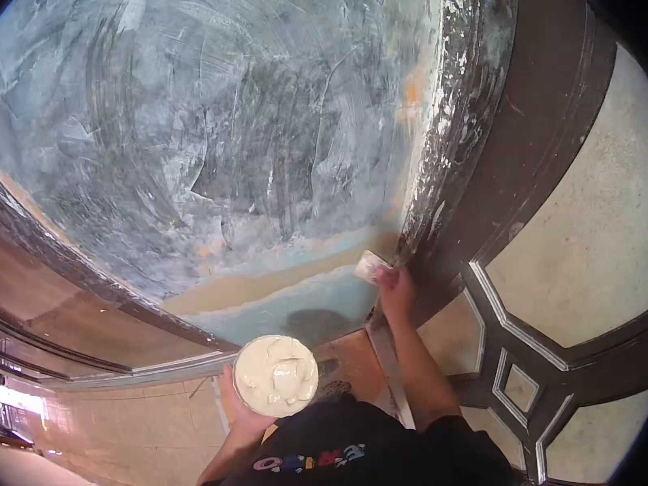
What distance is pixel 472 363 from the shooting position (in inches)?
20.53

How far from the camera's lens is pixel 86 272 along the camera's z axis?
299 millimetres

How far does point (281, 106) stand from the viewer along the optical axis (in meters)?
0.231

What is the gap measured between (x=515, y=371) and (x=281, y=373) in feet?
1.569

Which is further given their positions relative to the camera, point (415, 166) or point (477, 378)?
point (477, 378)

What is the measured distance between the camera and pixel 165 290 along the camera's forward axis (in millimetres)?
415

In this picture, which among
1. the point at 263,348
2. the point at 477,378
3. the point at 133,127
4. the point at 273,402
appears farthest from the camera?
the point at 477,378

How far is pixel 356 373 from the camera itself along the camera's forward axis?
1.313m

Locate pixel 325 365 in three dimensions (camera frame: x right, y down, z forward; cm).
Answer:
(1.8, 72.0, 134.2)

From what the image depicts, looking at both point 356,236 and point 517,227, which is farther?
point 356,236

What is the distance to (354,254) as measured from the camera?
571 millimetres

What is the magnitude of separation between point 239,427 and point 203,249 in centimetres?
33.0

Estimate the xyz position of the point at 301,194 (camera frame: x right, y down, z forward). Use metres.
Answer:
(-0.032, -0.070, 0.354)

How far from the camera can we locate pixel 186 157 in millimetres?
233

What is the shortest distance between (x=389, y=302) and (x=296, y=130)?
1.342 feet

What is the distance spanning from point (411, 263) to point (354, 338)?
974 mm

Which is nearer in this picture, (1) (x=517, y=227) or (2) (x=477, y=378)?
(1) (x=517, y=227)

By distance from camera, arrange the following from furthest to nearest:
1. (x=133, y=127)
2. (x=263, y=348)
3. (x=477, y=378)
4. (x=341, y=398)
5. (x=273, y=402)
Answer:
(x=341, y=398)
(x=477, y=378)
(x=263, y=348)
(x=273, y=402)
(x=133, y=127)

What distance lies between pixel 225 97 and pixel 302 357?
41.2 centimetres

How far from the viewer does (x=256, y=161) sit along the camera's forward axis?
0.278m

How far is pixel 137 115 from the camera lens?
16.7cm

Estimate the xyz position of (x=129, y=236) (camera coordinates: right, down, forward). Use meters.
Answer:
(-0.278, -0.010, 0.278)

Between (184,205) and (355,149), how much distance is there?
238mm
